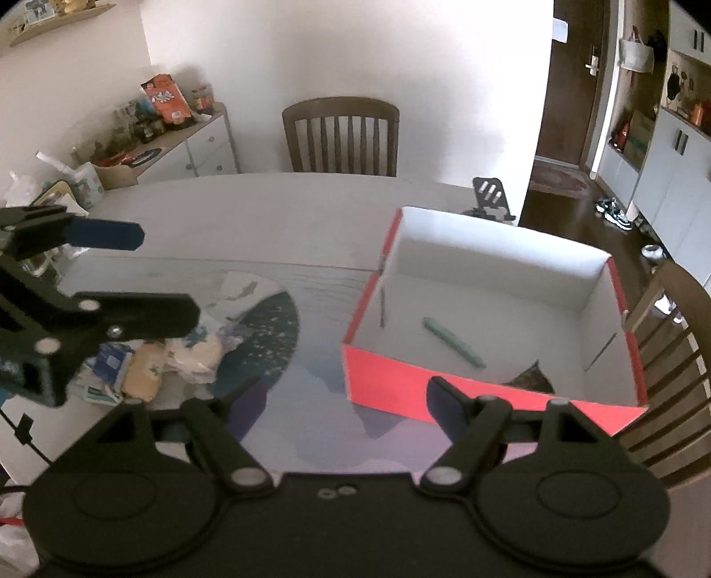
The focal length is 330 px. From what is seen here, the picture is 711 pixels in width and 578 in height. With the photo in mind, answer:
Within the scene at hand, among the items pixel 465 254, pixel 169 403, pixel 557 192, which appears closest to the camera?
pixel 169 403

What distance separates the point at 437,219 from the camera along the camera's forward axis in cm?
37.7

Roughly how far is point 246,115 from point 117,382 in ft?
4.155

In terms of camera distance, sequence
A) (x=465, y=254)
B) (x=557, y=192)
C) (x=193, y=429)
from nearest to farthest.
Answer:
1. (x=193, y=429)
2. (x=465, y=254)
3. (x=557, y=192)

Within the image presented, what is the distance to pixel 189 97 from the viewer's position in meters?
1.062

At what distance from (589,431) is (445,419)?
52 mm

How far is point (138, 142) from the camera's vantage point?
3.345 ft

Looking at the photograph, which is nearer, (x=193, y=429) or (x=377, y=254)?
(x=193, y=429)

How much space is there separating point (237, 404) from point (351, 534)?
0.218 feet

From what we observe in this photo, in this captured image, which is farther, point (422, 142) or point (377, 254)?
point (422, 142)

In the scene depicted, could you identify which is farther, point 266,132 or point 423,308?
point 266,132

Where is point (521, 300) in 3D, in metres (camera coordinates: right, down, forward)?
(0.240, -0.005, 0.410)

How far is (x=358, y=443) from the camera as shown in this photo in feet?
1.010

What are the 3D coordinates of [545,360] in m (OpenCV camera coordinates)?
(0.240, 0.068, 0.345)

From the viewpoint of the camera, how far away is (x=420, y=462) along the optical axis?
0.949 feet

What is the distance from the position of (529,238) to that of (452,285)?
0.127 meters

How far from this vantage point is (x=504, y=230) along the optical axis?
35.4 cm

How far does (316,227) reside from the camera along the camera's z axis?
21.69 inches

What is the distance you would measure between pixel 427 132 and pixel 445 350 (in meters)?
1.070

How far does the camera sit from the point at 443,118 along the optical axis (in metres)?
1.077

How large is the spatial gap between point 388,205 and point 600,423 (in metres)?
0.488

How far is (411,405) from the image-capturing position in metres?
0.297

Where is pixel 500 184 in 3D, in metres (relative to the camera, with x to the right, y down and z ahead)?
(0.256, -0.199, 0.484)
